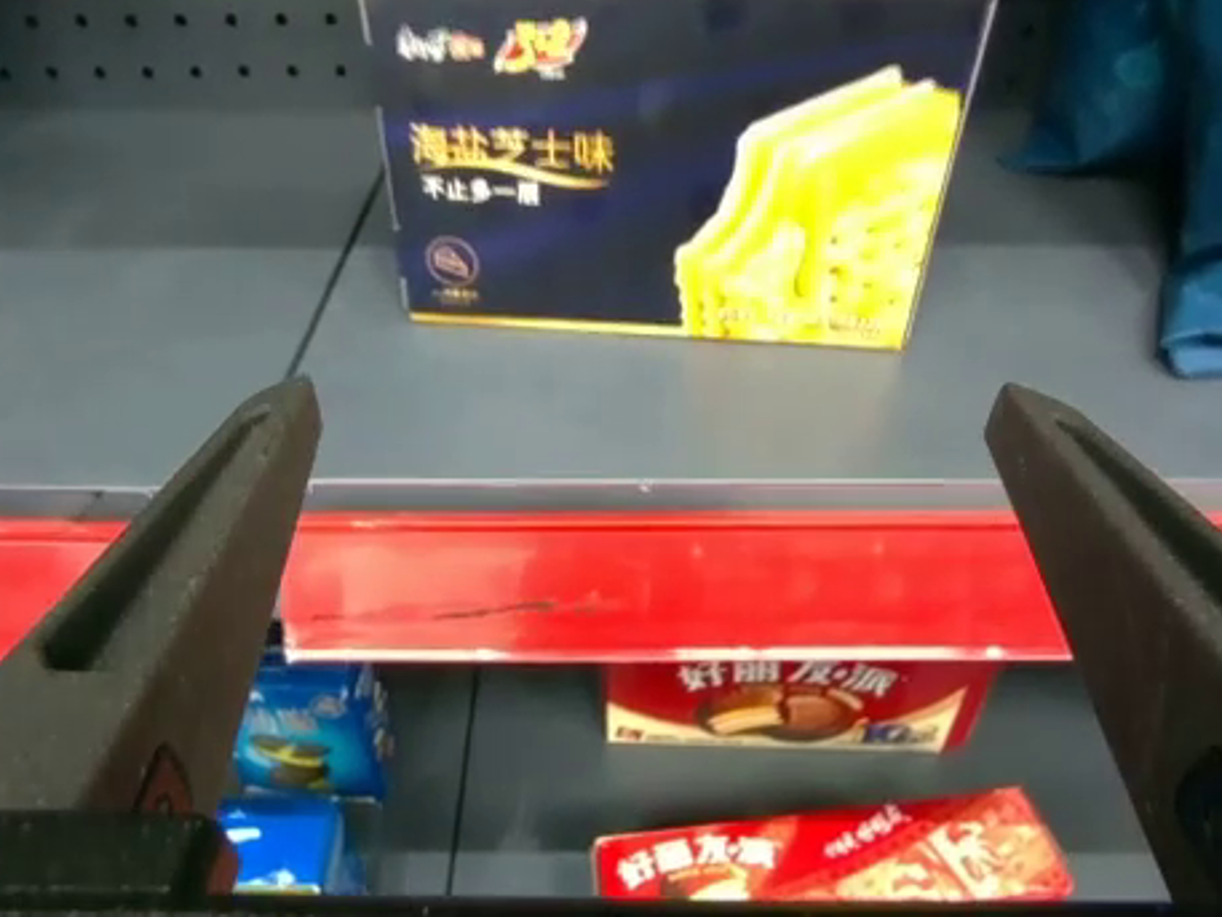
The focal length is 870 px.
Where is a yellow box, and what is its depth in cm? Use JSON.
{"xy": [680, 183], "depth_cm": 26.4}
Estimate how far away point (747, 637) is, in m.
0.245
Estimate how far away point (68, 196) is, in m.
0.380
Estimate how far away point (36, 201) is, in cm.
37.5
